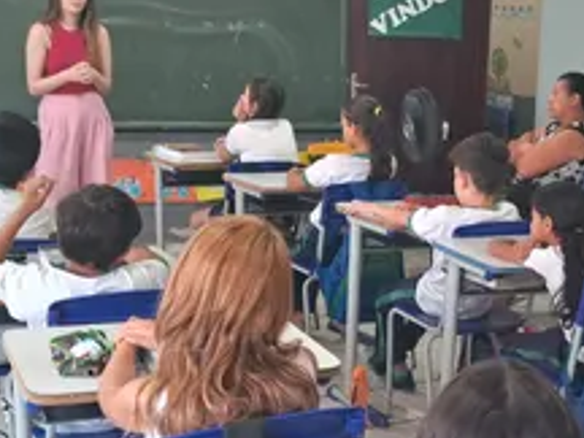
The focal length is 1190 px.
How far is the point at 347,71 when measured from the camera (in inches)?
292

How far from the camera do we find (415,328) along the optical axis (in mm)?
4286

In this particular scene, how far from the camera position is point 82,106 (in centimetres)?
494

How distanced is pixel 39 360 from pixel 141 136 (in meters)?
4.66

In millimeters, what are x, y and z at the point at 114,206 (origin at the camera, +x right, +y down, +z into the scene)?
(-404, -25, 2854)

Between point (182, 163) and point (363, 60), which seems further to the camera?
point (363, 60)

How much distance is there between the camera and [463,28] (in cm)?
775

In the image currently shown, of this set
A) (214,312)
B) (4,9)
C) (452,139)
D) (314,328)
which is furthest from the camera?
(452,139)

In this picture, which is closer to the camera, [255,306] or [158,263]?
[255,306]

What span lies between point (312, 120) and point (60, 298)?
473 centimetres

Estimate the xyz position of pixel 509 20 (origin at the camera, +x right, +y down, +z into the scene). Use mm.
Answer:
(1468, -1341, 8074)

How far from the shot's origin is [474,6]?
7.76m

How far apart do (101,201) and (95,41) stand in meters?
2.31

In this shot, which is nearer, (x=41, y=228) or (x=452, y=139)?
(x=41, y=228)

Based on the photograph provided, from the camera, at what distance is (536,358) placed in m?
3.39

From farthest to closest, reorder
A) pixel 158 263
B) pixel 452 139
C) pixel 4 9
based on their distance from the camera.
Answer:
1. pixel 452 139
2. pixel 4 9
3. pixel 158 263

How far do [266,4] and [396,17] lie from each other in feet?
2.93

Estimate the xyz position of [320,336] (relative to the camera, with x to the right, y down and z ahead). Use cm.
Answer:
(12, 49, 501)

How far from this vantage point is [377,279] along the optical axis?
4273 millimetres

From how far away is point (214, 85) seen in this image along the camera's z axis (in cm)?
710

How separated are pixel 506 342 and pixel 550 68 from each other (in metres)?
3.36

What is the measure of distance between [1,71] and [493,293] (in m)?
3.73

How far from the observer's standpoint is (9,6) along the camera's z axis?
21.5ft
